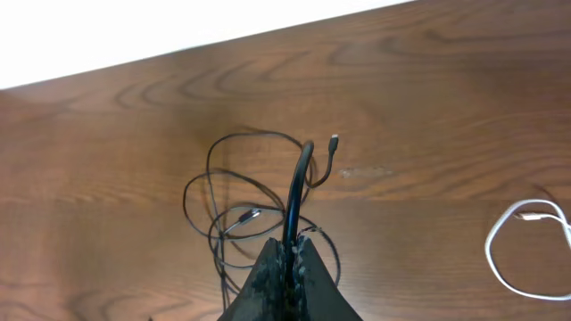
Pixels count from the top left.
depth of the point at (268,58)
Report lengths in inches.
23.0 inches.

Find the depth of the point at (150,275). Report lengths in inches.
22.0 inches.

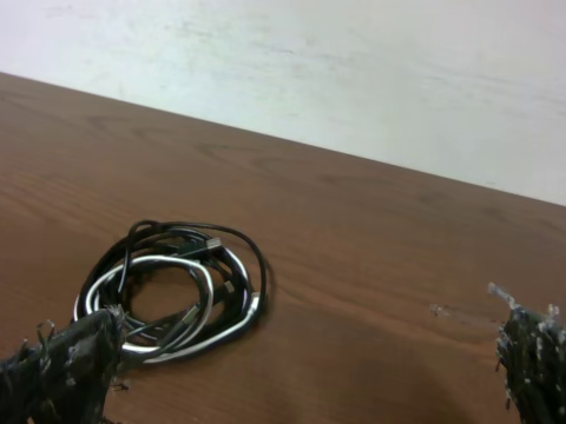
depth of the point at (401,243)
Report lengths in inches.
16.7 inches.

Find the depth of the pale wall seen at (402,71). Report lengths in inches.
21.1 inches.

